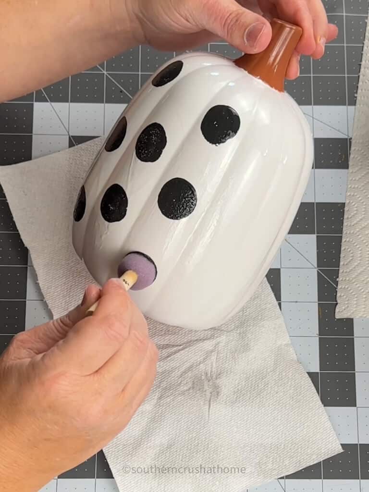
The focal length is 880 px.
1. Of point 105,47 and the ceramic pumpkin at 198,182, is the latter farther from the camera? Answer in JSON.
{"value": false}
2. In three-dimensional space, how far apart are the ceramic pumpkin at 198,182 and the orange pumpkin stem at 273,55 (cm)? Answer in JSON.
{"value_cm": 9}
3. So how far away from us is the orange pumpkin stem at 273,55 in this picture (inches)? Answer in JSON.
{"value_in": 21}
